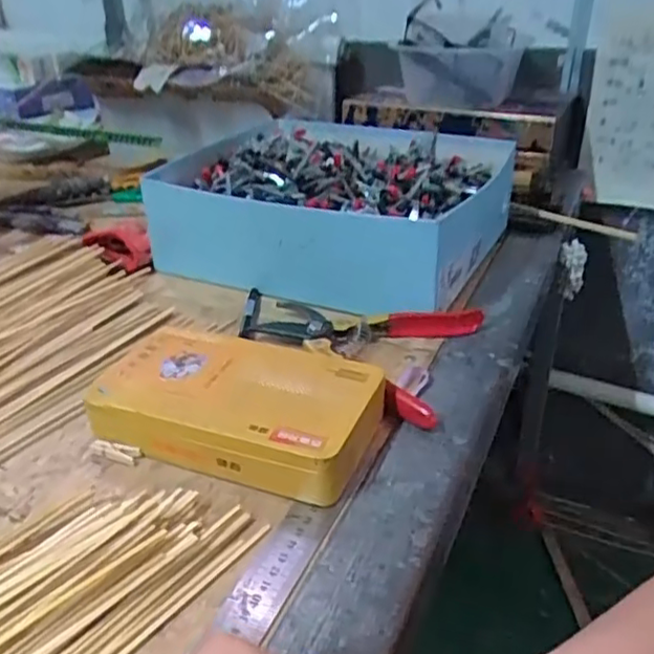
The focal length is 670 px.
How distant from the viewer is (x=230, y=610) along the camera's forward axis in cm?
34.3

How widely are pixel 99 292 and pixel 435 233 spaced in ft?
1.021

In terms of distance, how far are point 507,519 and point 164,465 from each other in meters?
0.923

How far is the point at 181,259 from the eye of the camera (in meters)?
0.661

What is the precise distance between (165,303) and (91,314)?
0.073 m

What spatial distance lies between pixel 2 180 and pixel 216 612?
85.4 cm

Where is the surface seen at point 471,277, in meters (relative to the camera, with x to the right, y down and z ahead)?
(0.139, -0.048, 0.647)

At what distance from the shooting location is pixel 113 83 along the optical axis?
38.47 inches

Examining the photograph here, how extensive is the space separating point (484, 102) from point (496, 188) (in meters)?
0.344

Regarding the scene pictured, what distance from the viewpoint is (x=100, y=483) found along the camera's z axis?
42.6cm

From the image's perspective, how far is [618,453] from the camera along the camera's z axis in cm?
117.1

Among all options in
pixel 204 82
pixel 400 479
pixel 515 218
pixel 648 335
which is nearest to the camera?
pixel 400 479

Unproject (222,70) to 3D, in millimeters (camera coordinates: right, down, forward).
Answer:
(-145, -357, 933)

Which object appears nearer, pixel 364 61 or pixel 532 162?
pixel 532 162

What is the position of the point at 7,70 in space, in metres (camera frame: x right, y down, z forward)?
(-0.562, -0.451, 1.177)

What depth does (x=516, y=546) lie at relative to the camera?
1.190m

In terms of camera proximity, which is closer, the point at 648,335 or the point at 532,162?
the point at 532,162

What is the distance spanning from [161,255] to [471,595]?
80.0cm

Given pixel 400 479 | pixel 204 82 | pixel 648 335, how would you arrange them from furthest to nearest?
pixel 648 335
pixel 204 82
pixel 400 479

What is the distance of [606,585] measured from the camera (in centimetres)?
116.2

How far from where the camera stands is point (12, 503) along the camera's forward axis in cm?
41.2

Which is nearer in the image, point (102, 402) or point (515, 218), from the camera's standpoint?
point (102, 402)

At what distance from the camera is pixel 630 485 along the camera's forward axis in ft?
3.907
